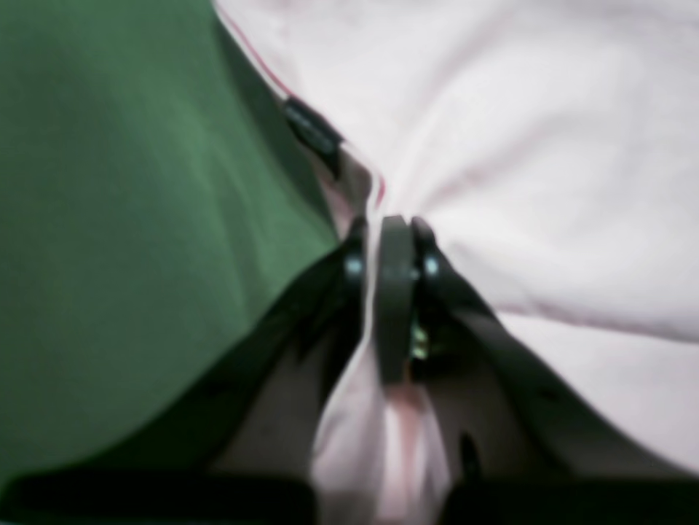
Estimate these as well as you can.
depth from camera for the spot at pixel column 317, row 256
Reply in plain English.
The depth of the spot at pixel column 317, row 256 is 136 millimeters.

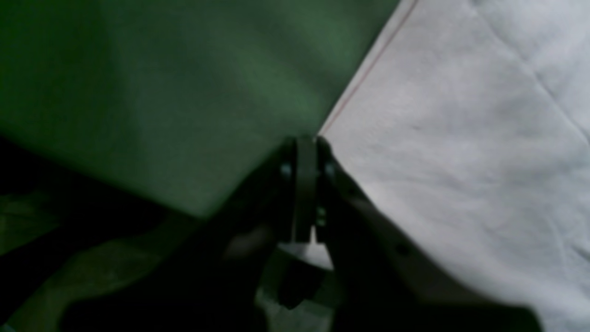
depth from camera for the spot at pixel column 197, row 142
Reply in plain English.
The depth of the spot at pixel column 197, row 142 is 103 millimeters.

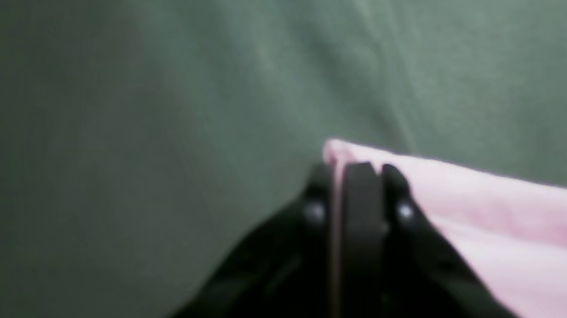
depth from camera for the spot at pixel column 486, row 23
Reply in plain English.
The depth of the spot at pixel column 486, row 23 is 229 millimeters.

